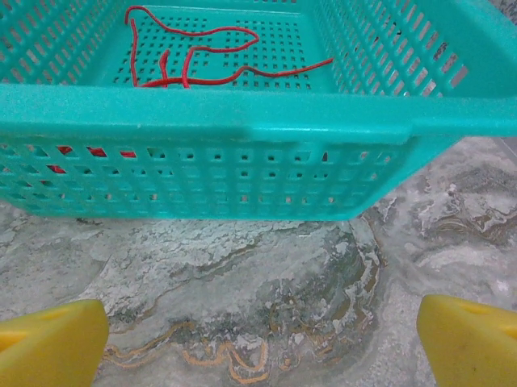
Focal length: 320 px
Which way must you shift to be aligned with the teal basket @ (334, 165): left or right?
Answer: right
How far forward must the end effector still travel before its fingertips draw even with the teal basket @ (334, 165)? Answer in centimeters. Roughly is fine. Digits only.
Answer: 4
